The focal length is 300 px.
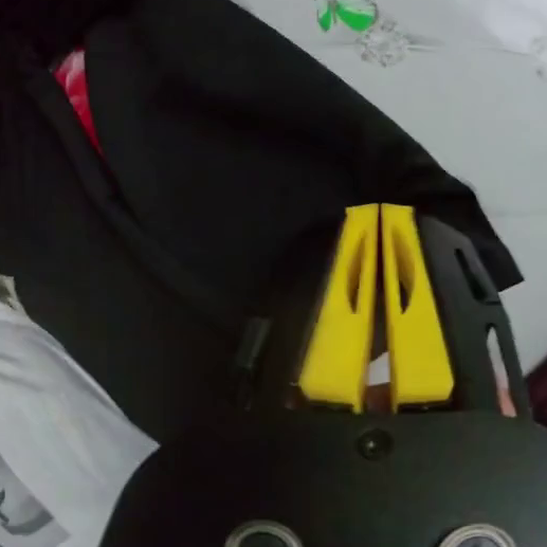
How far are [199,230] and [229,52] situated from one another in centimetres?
12.4

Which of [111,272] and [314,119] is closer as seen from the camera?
[314,119]

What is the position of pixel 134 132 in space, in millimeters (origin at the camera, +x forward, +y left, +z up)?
(209, 114, 101)

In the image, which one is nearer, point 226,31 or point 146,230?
point 226,31

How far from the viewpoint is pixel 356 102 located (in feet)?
0.499

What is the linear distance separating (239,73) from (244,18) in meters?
0.044

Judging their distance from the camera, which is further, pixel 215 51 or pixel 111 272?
pixel 111 272

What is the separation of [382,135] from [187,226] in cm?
14.6

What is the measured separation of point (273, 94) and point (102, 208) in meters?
0.167

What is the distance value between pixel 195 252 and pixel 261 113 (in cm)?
10.6

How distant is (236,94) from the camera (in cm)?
17.4

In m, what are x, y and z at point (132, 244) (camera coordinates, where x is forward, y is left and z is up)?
(0.232, 0.113, 0.018)

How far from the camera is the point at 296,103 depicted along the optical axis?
0.164 metres

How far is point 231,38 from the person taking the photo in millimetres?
166

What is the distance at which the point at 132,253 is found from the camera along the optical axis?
0.770ft

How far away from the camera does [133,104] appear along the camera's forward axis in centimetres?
20.4

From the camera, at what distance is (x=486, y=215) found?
0.503 feet

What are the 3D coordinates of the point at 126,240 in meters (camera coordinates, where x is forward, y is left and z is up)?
(0.233, 0.120, 0.021)

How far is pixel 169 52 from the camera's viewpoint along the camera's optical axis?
182 millimetres

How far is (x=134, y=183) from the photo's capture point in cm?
21.6

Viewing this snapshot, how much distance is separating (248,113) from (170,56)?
0.277 ft
